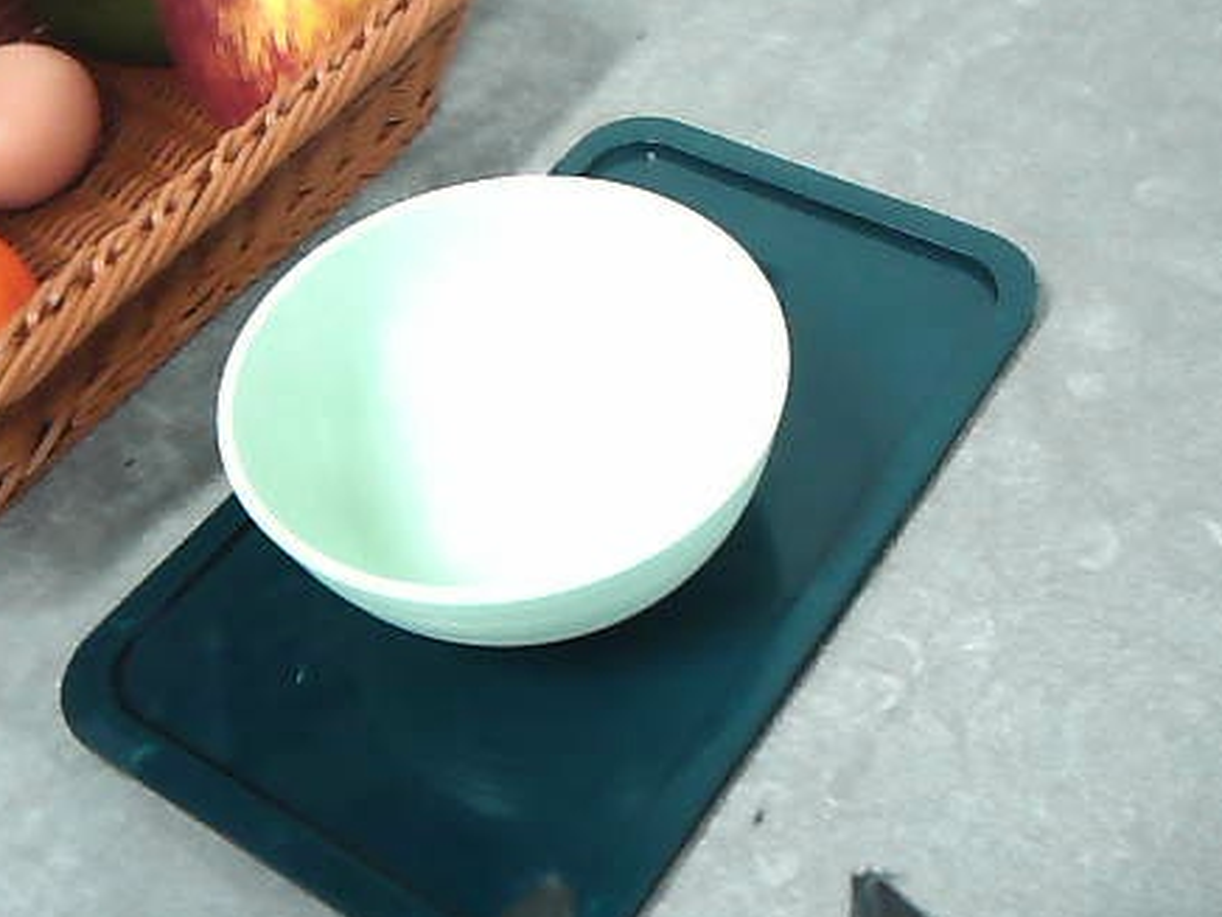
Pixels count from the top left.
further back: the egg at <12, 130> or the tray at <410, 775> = egg
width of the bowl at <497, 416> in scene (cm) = 13.0
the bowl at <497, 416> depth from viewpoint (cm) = 35.1
